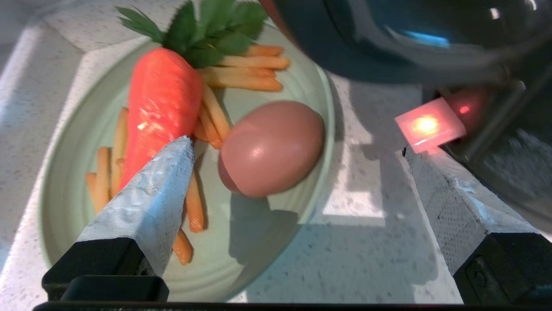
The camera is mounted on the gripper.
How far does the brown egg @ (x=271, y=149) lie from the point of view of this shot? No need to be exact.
5 inches.
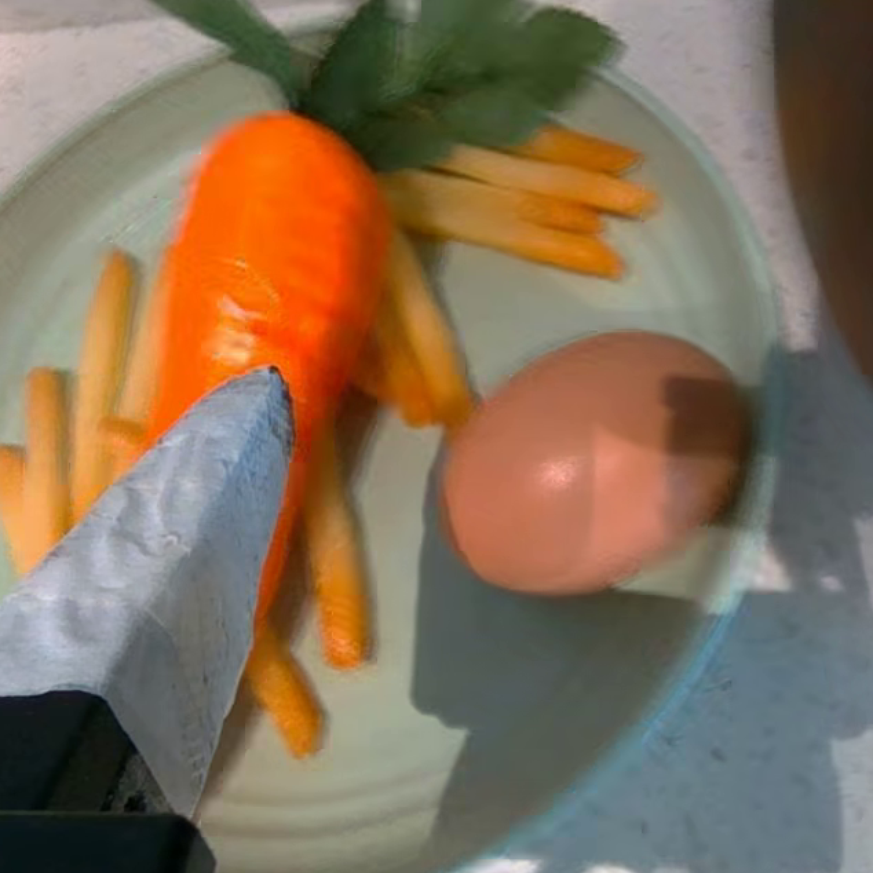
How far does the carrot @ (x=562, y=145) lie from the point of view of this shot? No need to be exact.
9 inches.
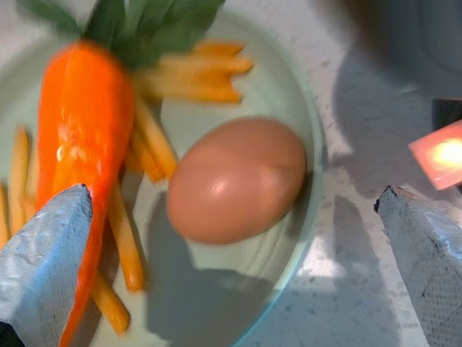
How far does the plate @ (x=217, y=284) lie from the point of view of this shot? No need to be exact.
7 inches.
